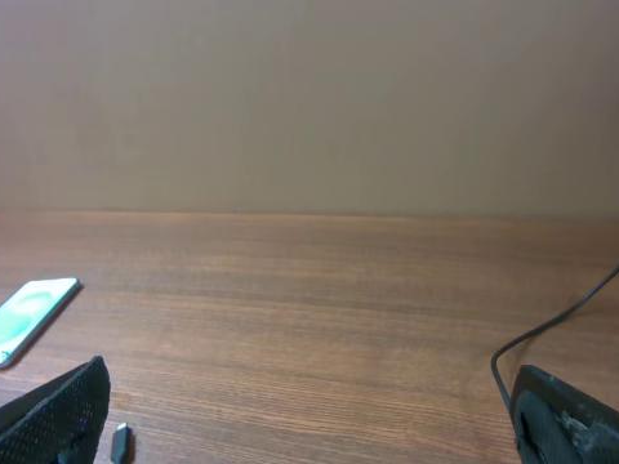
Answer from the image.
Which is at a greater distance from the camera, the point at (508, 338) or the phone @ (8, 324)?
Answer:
phone @ (8, 324)
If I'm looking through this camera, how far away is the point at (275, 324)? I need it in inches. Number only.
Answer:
16.1
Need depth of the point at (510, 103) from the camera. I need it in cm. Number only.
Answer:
51.9
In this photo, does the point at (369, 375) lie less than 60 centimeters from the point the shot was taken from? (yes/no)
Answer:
yes
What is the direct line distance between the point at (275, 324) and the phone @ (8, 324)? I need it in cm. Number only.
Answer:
27.8
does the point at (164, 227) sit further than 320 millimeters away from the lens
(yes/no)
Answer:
yes
